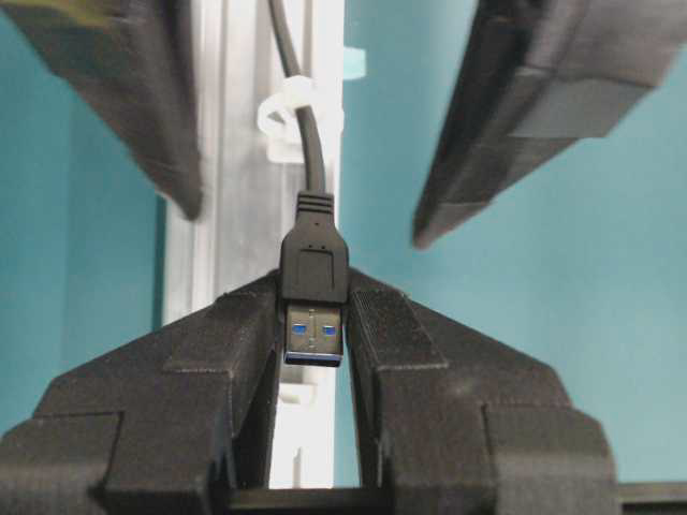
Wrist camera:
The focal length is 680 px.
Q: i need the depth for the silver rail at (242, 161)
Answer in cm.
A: 24
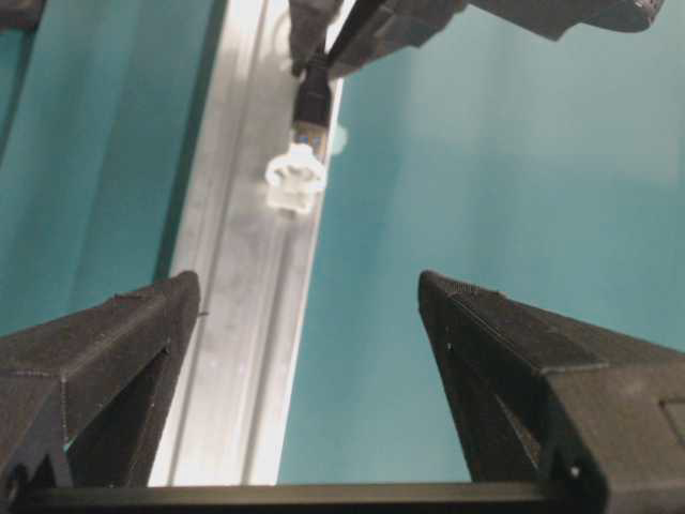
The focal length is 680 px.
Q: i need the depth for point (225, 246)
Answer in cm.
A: 29
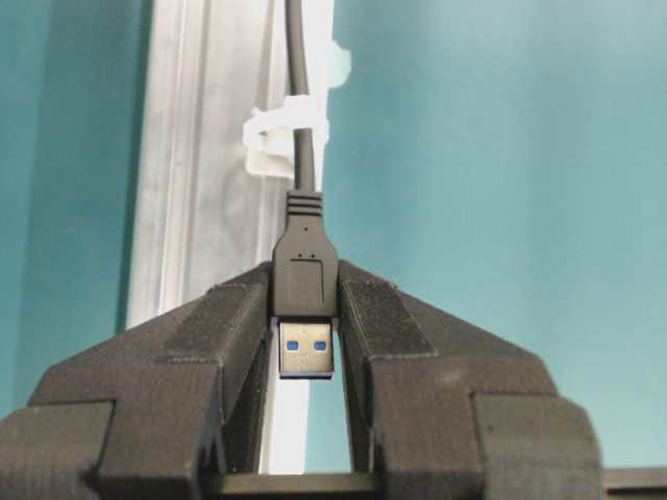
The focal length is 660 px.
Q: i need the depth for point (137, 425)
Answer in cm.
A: 7
